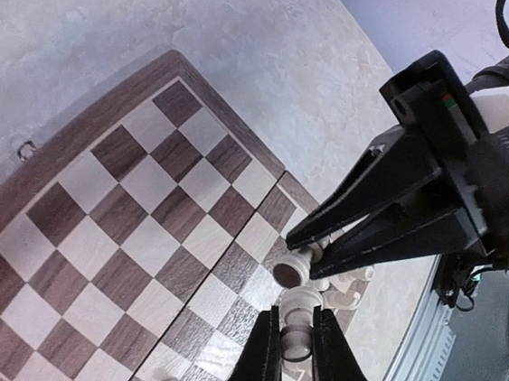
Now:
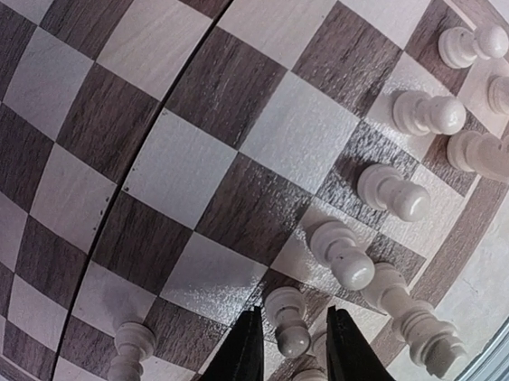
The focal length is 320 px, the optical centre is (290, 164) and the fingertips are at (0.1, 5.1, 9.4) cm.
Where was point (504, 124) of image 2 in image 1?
[348, 286]
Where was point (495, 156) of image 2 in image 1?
[342, 299]
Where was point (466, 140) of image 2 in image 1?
[328, 295]
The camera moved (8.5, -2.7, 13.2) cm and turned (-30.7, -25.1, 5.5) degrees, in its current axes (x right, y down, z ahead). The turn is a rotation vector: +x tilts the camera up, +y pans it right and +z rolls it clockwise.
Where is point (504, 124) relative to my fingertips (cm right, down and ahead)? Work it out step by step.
Same point in image 1: (348, 286)
Lens distortion: too large to triangulate
Depth by eye ≈ 12.1 cm
Right of the camera ≈ 9.7 cm
Down from the camera ≈ -1.8 cm
Offset = (right, down, depth) - fingertips = (9.7, -1.8, 12.1) - (0.1, 5.1, 9.4) = (9.6, -6.9, 2.7) cm
Between the fingers? no
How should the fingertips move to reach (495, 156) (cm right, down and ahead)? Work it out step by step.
Same point in image 1: (342, 299)
Lens distortion: too large to triangulate
Depth by eye ≈ 9.2 cm
Right of the camera ≈ 6.9 cm
Down from the camera ≈ -0.3 cm
Offset = (right, down, depth) - fingertips = (6.9, -0.3, 9.2) - (0.1, 5.1, 9.4) = (6.8, -5.4, -0.2) cm
Between the fingers? no
